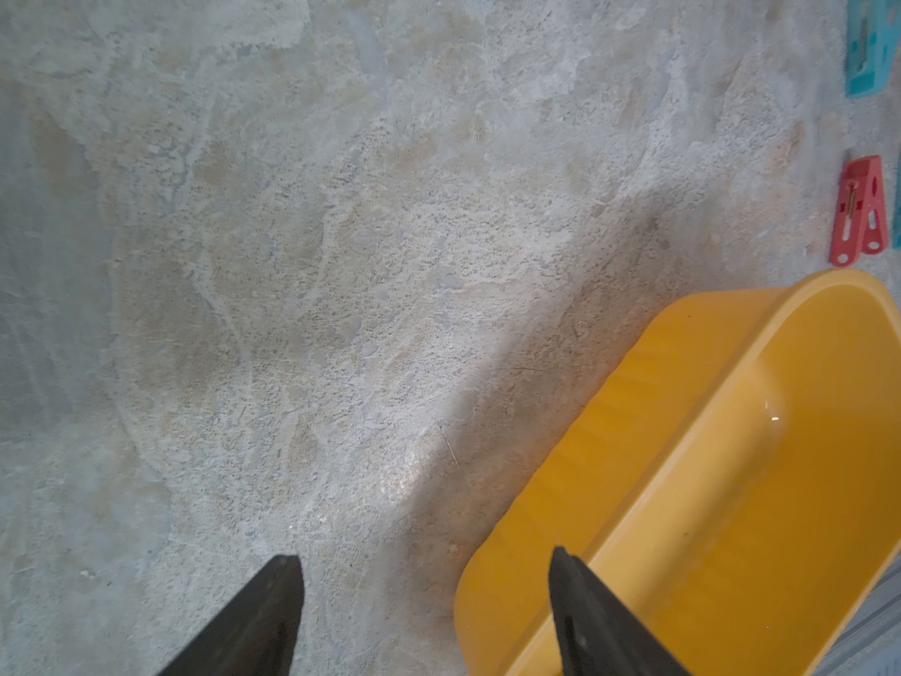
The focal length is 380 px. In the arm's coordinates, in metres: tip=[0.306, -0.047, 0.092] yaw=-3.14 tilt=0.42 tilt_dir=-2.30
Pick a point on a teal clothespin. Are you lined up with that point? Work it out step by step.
Teal clothespin: pixel (873, 34)
Where the gripper would land: (379, 440)
Error right in the picture: about 0.268 m
Error up in the picture: about 0.189 m
Picture right, in the arm's axes = (cos(yaw), sin(yaw)) = (cos(-3.14), sin(-3.14)) = (-1.000, -0.002)
Picture up, in the arm's axes = (-sin(yaw), cos(yaw)) = (0.002, -1.000)
Move = error right * picture right + error up * picture up = 0.268 * (-1.000, -0.002) + 0.189 * (0.002, -1.000) = (-0.268, -0.190) m
Goal = tip + move = (0.306, -0.047) + (-0.268, -0.190) = (0.038, -0.237) m
Length of the move = sqrt((-0.268)^2 + (-0.190)^2) = 0.329 m
Lined up (within 0.02 m)? 0.329 >= 0.02, so no
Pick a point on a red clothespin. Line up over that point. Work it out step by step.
Red clothespin: pixel (861, 233)
Where the gripper would land: (379, 440)
Error right in the picture: about 0.282 m
Error up in the picture: about 0.093 m
Picture right, in the arm's axes = (cos(yaw), sin(yaw)) = (cos(-3.14), sin(-3.14)) = (-1.000, -0.002)
Picture up, in the arm's axes = (-sin(yaw), cos(yaw)) = (0.002, -1.000)
Move = error right * picture right + error up * picture up = 0.282 * (-1.000, -0.002) + 0.093 * (0.002, -1.000) = (-0.282, -0.094) m
Goal = tip + move = (0.306, -0.047) + (-0.282, -0.094) = (0.024, -0.141) m
Length of the move = sqrt((-0.282)^2 + (-0.094)^2) = 0.297 m
Lined up to begin with (within 0.02 m)? 0.297 >= 0.02, so no
